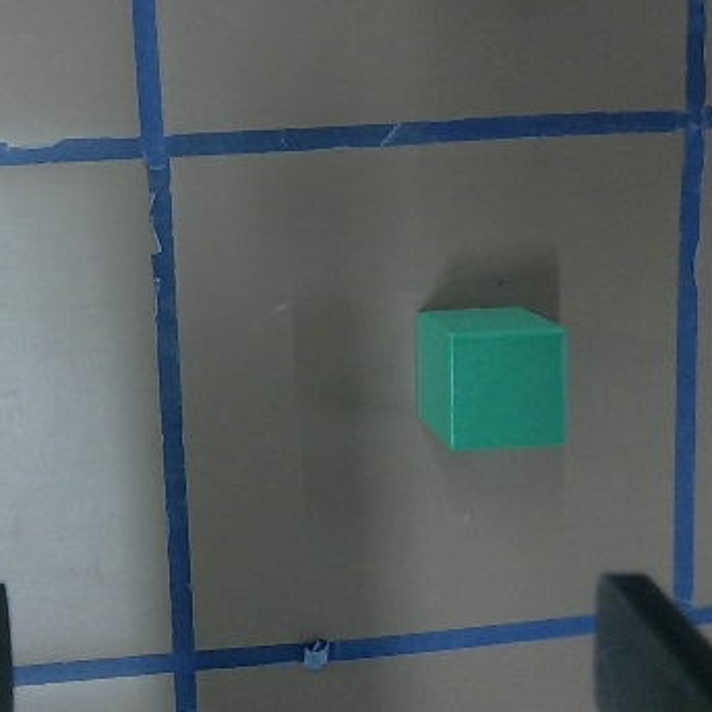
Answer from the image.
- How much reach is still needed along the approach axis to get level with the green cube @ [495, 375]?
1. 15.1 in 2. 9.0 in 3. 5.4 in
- 2
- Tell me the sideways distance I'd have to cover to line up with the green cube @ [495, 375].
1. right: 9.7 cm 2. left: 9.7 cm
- 1
